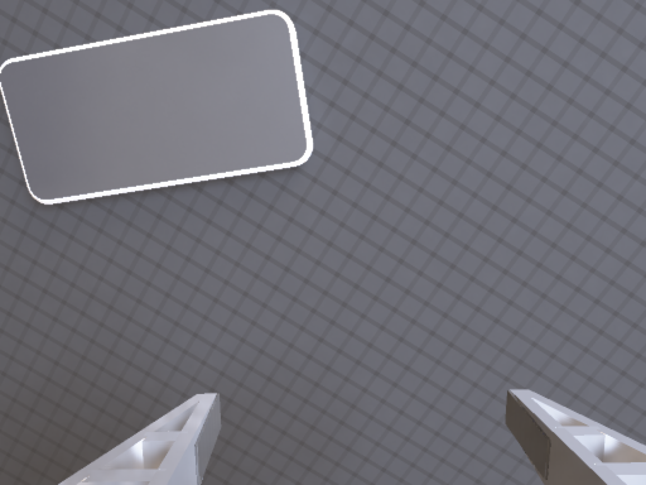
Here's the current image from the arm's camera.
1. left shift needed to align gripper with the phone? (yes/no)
yes
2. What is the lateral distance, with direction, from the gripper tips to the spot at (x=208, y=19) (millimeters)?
left 62 mm
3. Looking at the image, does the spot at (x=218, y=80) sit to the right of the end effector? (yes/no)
no
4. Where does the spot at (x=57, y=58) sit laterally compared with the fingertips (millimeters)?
left 132 mm
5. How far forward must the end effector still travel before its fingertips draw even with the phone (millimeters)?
~118 mm
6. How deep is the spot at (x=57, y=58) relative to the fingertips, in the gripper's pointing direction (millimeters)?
~121 mm
